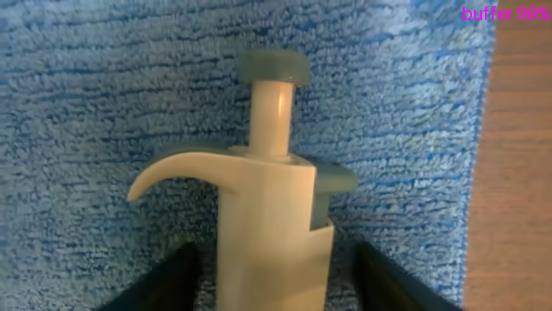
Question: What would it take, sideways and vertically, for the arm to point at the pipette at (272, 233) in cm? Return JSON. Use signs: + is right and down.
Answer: {"right_cm": 0.1, "down_cm": -2.9}

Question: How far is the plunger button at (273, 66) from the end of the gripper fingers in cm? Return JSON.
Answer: {"estimate_cm": 6.5}

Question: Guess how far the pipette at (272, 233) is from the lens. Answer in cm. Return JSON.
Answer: {"estimate_cm": 6.7}

